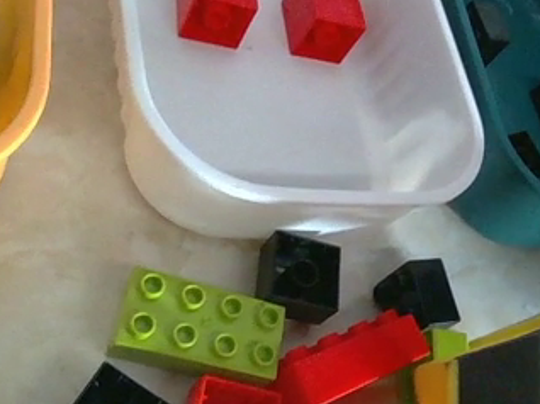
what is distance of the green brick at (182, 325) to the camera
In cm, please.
around 24.9 centimeters

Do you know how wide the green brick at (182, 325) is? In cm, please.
around 3.4 centimeters

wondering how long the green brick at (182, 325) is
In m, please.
around 0.062 meters

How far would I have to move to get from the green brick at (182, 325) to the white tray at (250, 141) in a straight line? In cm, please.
around 11.2 centimeters

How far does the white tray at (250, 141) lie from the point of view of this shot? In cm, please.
around 32.9 centimeters

